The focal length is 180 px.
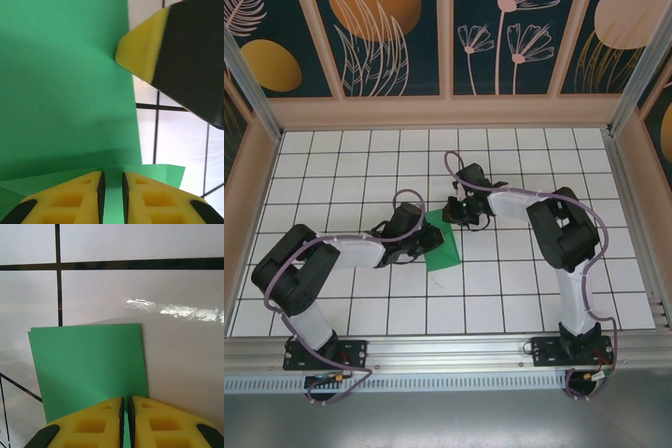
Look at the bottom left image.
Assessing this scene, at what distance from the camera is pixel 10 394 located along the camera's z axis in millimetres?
185

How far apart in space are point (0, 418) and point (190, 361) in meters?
0.232

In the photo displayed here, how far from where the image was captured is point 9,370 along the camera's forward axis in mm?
176

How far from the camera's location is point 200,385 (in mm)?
70

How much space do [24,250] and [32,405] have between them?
0.402 ft

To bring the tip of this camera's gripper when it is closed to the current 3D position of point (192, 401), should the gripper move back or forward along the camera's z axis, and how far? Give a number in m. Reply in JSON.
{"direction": "back", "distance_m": 0.019}

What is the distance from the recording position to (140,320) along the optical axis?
81 millimetres

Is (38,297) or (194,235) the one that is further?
(38,297)

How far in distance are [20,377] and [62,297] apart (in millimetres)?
94

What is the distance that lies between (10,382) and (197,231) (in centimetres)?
19.0

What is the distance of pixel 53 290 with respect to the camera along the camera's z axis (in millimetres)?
114

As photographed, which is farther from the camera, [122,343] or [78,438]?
[122,343]

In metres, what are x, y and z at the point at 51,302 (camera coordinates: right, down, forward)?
(-0.038, -0.021, 0.118)

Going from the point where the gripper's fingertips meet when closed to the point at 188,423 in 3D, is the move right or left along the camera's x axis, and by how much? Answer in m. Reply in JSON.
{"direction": "right", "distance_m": 0.018}

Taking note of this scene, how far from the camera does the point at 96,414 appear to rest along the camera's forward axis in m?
0.071

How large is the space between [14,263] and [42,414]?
119mm

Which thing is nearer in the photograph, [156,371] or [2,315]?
[156,371]

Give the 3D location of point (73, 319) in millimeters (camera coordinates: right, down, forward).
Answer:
(-22, -9, 108)

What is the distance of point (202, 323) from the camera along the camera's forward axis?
66mm

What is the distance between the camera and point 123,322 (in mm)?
87

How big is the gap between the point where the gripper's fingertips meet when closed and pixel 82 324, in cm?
5.0

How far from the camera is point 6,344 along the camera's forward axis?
0.551 ft

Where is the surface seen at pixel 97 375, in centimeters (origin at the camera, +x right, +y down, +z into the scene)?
(-0.8, 2.2, 10.4)

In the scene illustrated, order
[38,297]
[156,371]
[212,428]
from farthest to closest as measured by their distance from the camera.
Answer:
[38,297]
[156,371]
[212,428]

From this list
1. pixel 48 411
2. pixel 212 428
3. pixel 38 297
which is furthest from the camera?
pixel 48 411

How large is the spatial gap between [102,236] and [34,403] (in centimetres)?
14.0

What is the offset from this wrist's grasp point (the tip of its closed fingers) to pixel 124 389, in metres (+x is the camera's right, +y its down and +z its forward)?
(-0.002, -0.008, 0.002)
